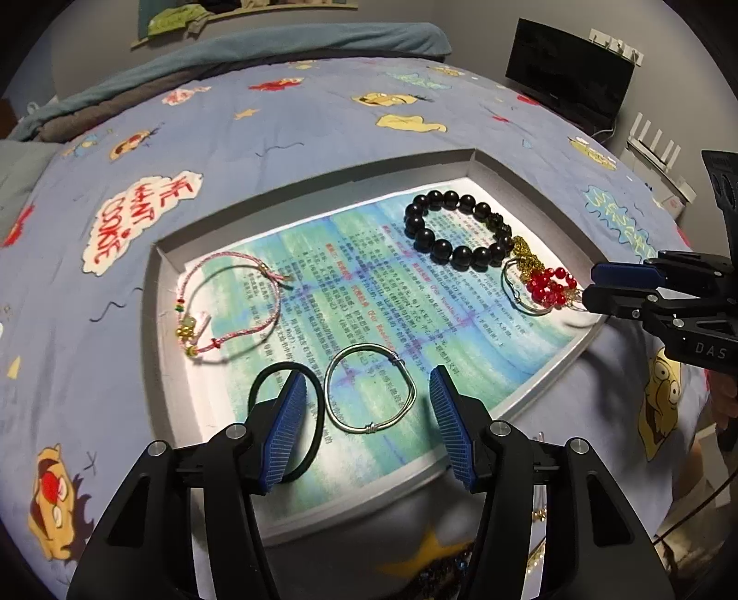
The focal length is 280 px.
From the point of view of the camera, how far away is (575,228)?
7.05 inches

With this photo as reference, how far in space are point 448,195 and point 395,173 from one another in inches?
1.89

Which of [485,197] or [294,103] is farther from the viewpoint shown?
[294,103]

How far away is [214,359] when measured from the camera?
0.143 metres

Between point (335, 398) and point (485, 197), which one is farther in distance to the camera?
point (485, 197)

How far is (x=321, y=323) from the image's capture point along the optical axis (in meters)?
0.161

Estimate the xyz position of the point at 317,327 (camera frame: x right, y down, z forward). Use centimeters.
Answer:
(-2.9, 1.3, 15.9)

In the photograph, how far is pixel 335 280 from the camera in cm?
17.9

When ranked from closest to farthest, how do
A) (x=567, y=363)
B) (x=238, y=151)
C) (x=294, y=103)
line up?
1. (x=567, y=363)
2. (x=238, y=151)
3. (x=294, y=103)

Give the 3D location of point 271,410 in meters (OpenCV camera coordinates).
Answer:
(-0.034, 0.036, 0.090)

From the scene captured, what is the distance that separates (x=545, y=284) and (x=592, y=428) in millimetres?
107

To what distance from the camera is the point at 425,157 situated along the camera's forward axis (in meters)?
0.220

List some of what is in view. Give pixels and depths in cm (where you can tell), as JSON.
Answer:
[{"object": "silver bangle", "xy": [369, 393]}, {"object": "monitor", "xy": [567, 78]}, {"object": "pink cord bracelet", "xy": [230, 309]}, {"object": "black bead bracelet", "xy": [456, 228]}, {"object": "grey tray", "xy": [159, 286], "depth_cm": 14.8}, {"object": "black hair tie", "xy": [256, 386]}]

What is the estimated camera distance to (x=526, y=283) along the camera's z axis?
0.185 metres

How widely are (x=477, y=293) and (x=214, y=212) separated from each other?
18.7 cm

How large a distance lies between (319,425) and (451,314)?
10.0 centimetres

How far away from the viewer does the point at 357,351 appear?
0.152 metres

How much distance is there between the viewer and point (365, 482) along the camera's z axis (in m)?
0.112
